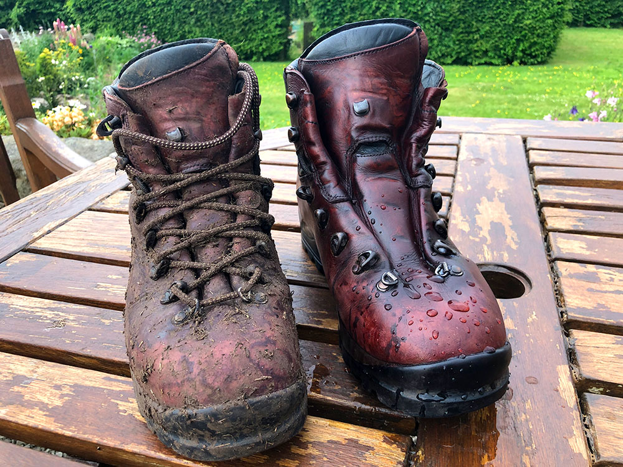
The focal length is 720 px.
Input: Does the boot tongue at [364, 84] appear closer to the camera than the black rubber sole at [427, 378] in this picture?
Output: no
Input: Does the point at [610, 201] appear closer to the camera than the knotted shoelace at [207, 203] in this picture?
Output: no
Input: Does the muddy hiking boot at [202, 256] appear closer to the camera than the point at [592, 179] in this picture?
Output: yes
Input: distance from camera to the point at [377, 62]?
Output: 52.2 centimeters
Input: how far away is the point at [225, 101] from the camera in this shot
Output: 51.8 centimeters
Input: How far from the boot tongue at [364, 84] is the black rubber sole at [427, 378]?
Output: 22.1 centimeters
